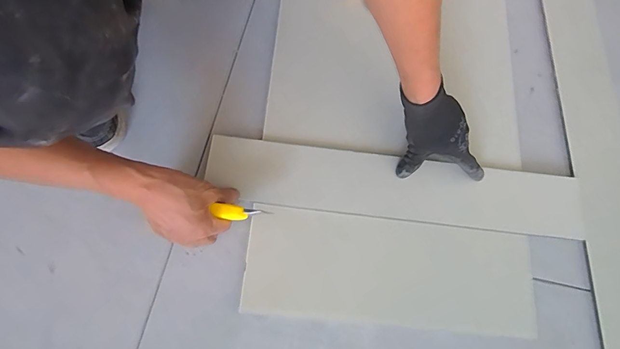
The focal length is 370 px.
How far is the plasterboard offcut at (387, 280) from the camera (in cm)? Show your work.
Edge pixels: (245, 259), (533, 286)
Real size ≈ 38.5 cm
Size in the image = √((533 - 245)² + (286 - 259)²) = 289 px
Distance from the camera = focal length · real size / size in the image = 370 · 38.5 / 289 = 49.3 cm
